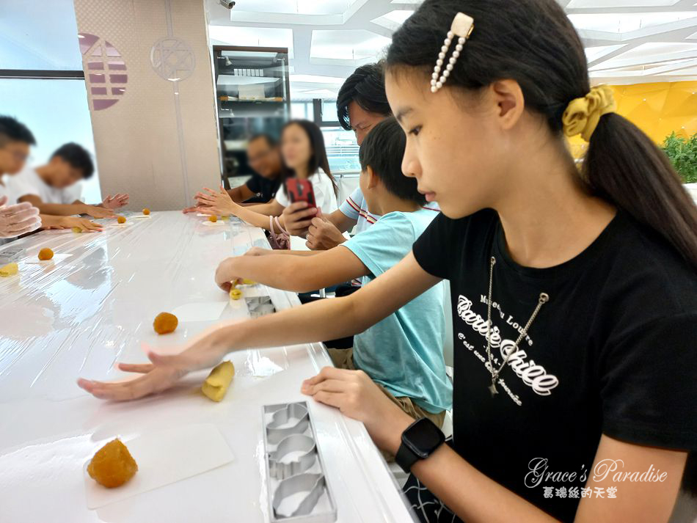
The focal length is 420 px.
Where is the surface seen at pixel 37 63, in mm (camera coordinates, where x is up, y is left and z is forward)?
(1689, 2649, 3621)

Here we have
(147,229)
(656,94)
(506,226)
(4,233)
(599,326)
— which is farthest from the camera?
(656,94)

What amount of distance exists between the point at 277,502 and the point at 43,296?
927mm

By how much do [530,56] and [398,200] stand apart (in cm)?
58

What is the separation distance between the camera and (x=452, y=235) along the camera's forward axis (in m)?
0.71

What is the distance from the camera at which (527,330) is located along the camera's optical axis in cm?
55

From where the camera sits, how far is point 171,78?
2.79 meters

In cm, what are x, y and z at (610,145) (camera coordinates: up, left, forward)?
(13, -30, 49)

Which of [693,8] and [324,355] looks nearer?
[324,355]

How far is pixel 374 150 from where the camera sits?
1.01 metres

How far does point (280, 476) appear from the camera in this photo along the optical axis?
16.5 inches

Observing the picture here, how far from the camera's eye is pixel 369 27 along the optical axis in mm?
4961

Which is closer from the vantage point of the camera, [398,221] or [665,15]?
[398,221]

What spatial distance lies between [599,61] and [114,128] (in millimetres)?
7503

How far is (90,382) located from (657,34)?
734 cm

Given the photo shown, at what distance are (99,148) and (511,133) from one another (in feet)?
9.72

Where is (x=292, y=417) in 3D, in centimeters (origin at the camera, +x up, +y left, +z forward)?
(-19, 7, 51)

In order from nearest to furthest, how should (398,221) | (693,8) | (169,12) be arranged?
(398,221) → (169,12) → (693,8)

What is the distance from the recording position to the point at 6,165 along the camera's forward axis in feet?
4.29

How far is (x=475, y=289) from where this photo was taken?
0.65 m

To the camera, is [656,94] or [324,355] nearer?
[324,355]

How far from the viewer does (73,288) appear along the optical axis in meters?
1.07

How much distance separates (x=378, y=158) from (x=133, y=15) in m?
2.56
